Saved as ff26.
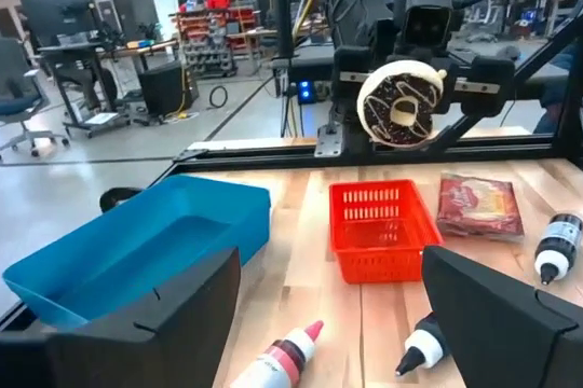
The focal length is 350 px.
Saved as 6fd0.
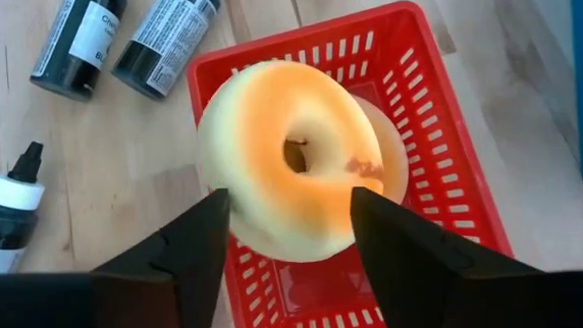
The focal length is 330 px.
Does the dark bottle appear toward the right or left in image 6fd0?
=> Left
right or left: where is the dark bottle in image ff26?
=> Right
